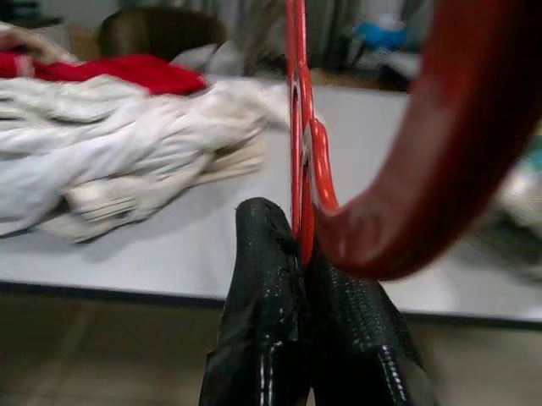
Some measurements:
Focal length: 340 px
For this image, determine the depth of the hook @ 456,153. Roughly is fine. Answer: 5 cm
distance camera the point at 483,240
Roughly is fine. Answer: 36 cm
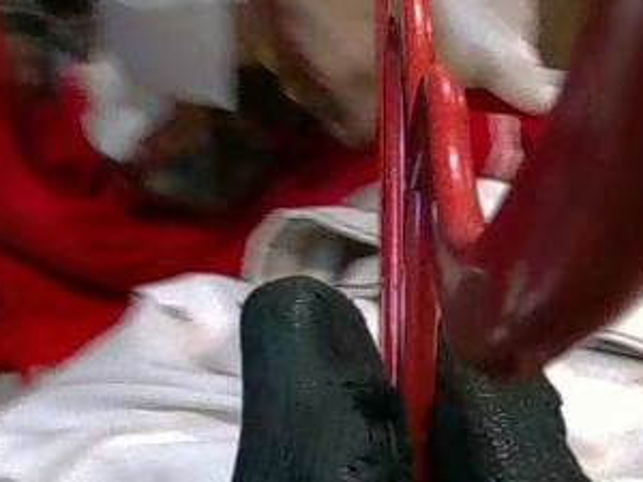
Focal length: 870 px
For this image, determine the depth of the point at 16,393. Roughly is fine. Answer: 36 cm
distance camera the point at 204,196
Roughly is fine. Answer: 37 cm
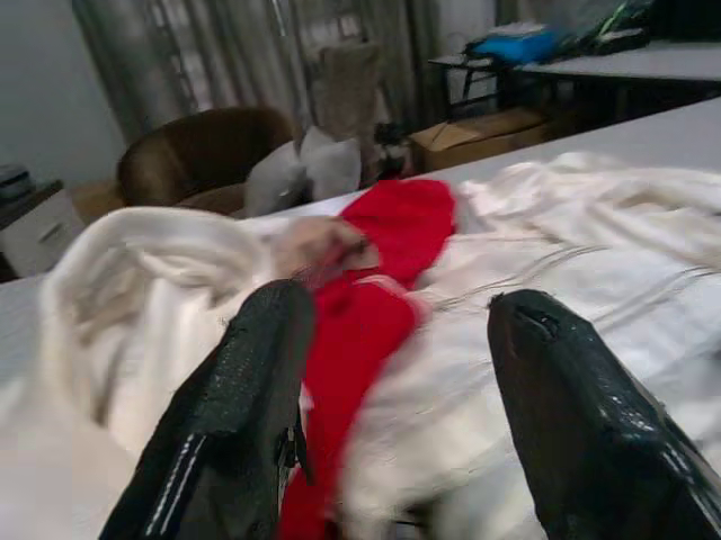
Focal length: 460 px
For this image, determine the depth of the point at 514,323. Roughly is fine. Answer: 9 cm
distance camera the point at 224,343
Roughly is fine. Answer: 7 cm
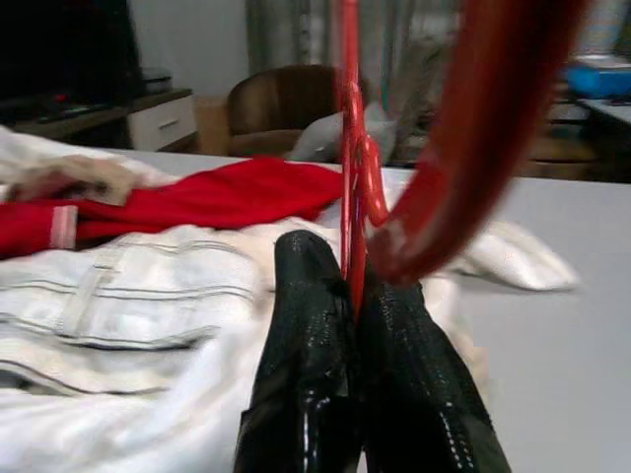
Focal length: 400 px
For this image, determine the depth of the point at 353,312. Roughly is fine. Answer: 7 cm
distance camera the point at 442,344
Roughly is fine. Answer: 7 cm
